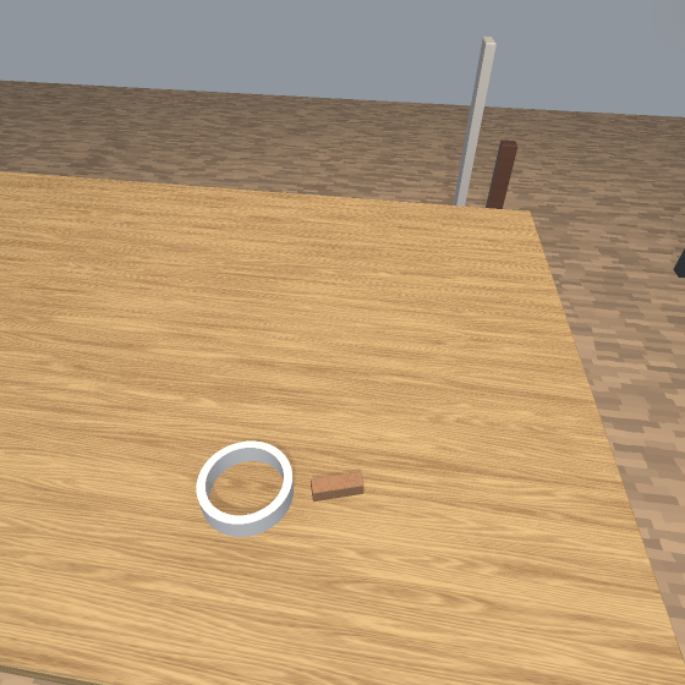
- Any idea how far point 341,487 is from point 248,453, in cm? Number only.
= 11
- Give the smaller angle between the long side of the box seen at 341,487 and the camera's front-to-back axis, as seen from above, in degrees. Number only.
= 79
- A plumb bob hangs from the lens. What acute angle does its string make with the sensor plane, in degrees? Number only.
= 41
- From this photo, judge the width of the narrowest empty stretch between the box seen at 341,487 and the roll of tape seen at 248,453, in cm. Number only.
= 2
